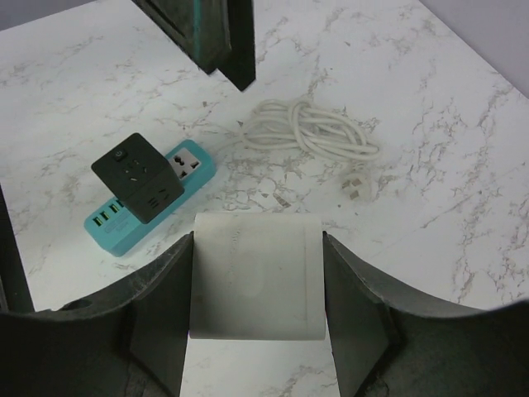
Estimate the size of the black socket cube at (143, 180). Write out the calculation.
Actual size: about 8.0 cm
Opposite edges: (114, 147), (166, 207)
Size in the image = sqrt((166 - 114)^2 + (207 - 147)^2) = 79 px
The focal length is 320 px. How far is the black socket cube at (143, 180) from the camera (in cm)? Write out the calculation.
Depth = focal length * actual size / size in the image = 320 * 8.0 / 79 = 32.4 cm
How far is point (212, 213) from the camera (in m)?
0.143
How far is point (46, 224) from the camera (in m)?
0.384
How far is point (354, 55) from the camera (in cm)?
50.2
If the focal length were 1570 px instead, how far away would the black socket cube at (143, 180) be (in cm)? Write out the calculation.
Depth = focal length * actual size / size in the image = 1570 * 8.0 / 79 = 159.0 cm
